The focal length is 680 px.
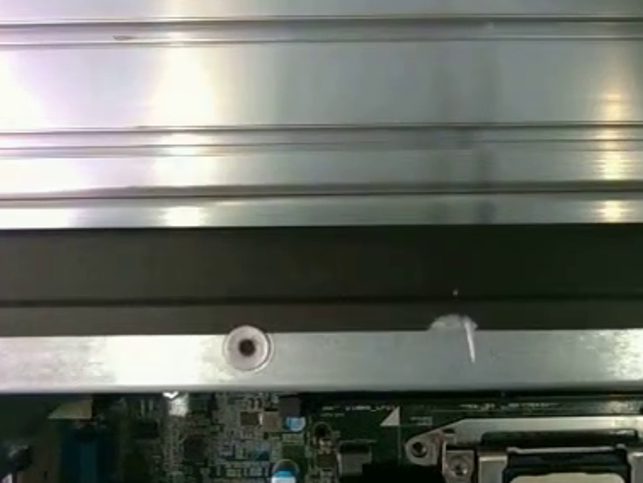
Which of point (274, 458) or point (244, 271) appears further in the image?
point (274, 458)

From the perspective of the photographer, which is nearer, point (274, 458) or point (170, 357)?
point (170, 357)

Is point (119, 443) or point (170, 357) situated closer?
point (170, 357)

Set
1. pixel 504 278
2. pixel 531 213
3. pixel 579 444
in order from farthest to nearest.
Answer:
1. pixel 531 213
2. pixel 579 444
3. pixel 504 278

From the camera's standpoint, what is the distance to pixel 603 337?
75mm

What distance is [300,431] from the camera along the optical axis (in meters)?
0.23

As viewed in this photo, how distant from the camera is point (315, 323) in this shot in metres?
0.08

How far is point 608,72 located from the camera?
244mm

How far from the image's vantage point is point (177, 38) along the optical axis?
0.25m

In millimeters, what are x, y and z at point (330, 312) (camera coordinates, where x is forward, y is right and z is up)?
(76, 1, -8)

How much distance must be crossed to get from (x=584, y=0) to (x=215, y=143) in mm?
148

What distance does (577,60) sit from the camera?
0.24 meters

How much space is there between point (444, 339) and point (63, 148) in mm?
203

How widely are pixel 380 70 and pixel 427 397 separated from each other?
0.12 m

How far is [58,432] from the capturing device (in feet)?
0.72

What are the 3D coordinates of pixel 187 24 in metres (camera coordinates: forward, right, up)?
(0.246, -0.048, 0.079)

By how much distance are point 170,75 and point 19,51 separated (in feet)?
0.17

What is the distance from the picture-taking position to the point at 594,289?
74mm

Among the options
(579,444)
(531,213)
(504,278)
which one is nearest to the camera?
(504,278)

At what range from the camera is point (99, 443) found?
22.9 cm

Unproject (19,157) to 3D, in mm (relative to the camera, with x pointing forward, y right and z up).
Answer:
(244, -107, 30)

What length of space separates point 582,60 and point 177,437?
199mm

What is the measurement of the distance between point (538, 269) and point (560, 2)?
0.676ft
